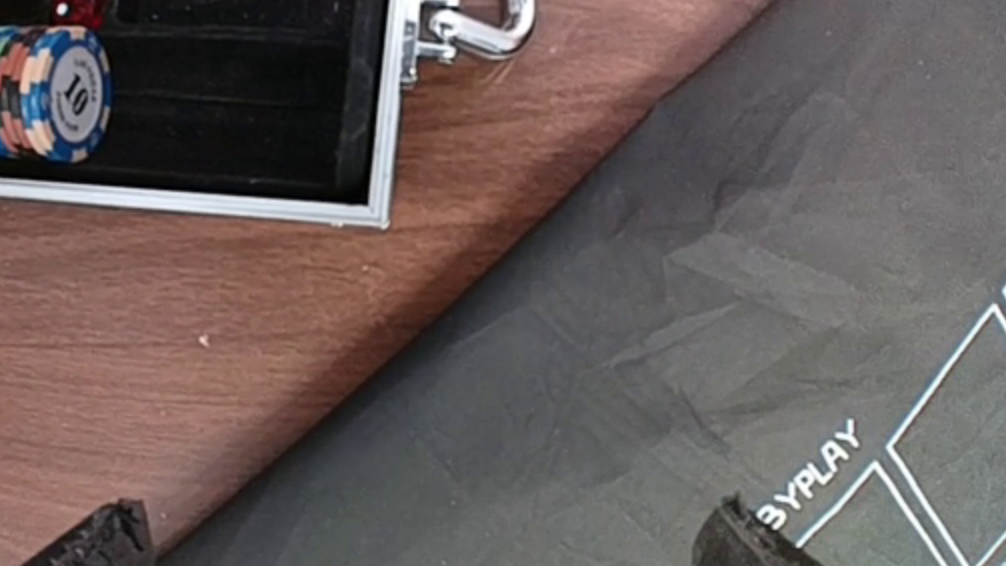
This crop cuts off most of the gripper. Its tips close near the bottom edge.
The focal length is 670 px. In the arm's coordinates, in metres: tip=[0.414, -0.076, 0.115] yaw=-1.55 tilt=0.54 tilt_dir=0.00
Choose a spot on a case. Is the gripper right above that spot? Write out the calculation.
Case: pixel (275, 19)
Where the gripper would land: (423, 428)
Offset right in the image ≈ -0.044 m
Offset up in the image ≈ 0.121 m
Image right, in the arm's axes = (cos(yaw), sin(yaw)) = (cos(-1.55), sin(-1.55)) = (0.021, -1.000)
Image up, in the arm's axes = (-sin(yaw), cos(yaw)) = (1.000, 0.021)
Move = offset right × image right + offset up × image up = -0.044 × (0.021, -1.000) + 0.121 × (1.000, 0.021) = (0.120, 0.047) m
New position = tip + move = (0.414, -0.076) + (0.120, 0.047) = (0.534, -0.029) m
Length of the move = √(0.120² + 0.047²) = 0.129 m
Lined up (within 0.02 m)? 0.129 ≥ 0.02, so no
